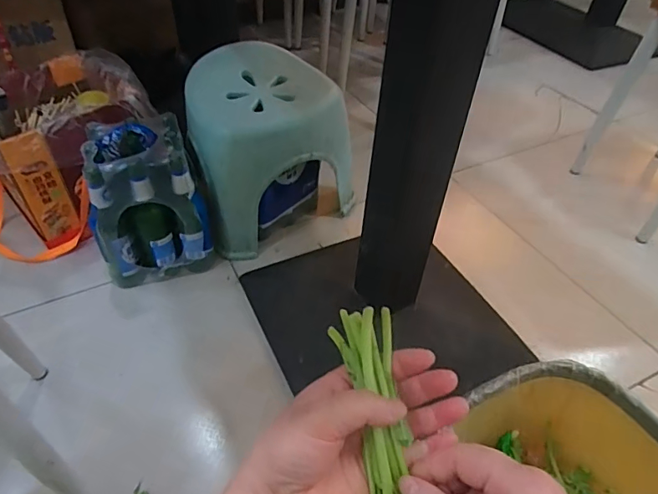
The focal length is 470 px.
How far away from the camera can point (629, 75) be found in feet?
3.47

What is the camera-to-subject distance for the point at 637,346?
0.88m

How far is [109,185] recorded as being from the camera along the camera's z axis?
76.6 centimetres

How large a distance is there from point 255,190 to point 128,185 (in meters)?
0.23

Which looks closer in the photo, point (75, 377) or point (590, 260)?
point (75, 377)

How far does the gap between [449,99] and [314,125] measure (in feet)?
1.25

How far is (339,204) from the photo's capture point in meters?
1.08

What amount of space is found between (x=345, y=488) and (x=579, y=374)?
33.6cm

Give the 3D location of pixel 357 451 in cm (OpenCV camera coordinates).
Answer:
(1.7, 12.8, 29.5)

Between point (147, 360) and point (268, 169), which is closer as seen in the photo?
point (147, 360)

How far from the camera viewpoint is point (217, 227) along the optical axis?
0.93 m

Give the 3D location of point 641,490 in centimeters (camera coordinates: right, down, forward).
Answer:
(31.3, 24.4, 49.7)

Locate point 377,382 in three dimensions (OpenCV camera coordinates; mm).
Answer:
(30, 85, 300)

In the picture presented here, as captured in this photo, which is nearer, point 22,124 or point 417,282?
point 417,282

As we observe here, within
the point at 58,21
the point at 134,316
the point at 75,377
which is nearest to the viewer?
the point at 75,377

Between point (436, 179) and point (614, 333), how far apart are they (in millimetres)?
530

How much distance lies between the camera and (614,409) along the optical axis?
1.646 feet

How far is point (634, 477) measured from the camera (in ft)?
1.65

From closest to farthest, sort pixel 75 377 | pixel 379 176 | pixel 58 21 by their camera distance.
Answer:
pixel 379 176
pixel 75 377
pixel 58 21

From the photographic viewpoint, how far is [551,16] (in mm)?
1941

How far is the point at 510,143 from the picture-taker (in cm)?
138.3

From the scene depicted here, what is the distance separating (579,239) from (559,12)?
126.6cm

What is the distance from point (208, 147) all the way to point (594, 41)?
161.4cm
